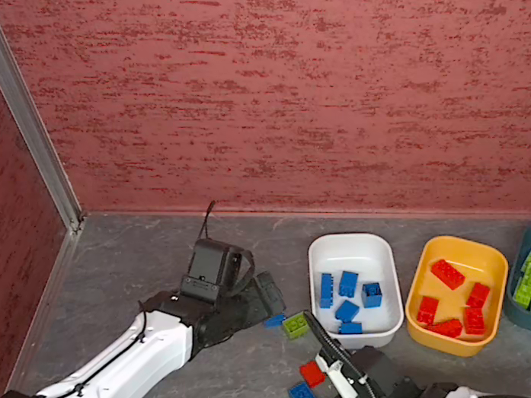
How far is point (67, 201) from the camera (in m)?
1.218
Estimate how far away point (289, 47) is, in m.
0.954
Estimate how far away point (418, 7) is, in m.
0.899
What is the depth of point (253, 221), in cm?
123.9
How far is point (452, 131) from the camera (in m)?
1.094
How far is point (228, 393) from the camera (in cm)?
96.8
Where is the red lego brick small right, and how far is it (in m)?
(443, 269), 1.122 m
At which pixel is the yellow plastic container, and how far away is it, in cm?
(456, 294), 109.7 cm
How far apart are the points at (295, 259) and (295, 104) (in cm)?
31.6
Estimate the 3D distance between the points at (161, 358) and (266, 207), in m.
0.727
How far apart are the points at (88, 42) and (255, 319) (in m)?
0.574
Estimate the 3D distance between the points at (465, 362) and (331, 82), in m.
0.565
